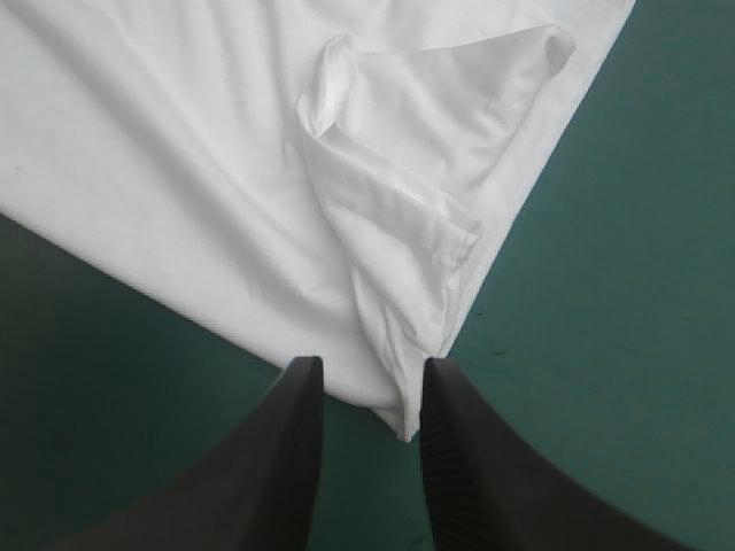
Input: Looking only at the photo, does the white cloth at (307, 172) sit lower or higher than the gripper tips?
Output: higher
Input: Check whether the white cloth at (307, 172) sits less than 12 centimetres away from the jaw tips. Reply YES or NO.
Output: NO
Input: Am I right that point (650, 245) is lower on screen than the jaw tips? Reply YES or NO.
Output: NO
